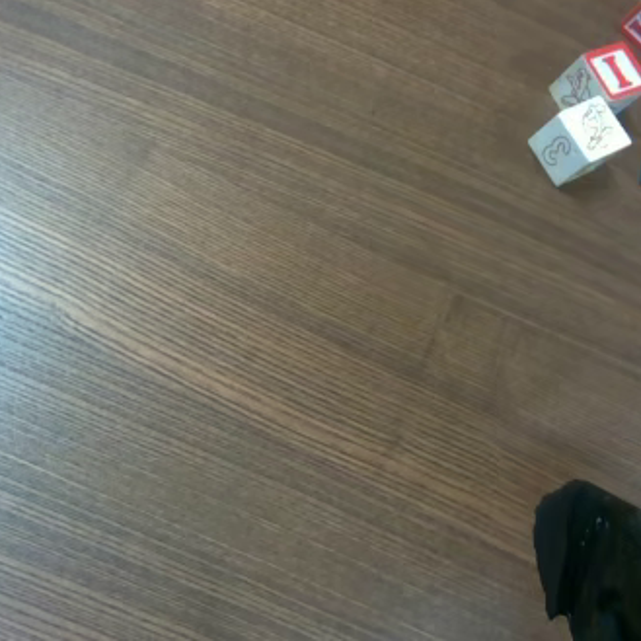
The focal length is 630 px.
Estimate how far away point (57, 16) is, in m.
0.325
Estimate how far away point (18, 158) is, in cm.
29.8
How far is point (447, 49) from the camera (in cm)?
35.7
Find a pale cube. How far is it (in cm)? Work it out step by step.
Position in the image: (583, 135)
Endpoints: (561, 114), (595, 166)
Span in the image = √((595 - 561)² + (166 - 114)²) = 62 px
Physical span ≈ 3.1 cm
Depth = focal length · physical span / span in the image = 630 · 3.1 / 62 = 31.5 cm
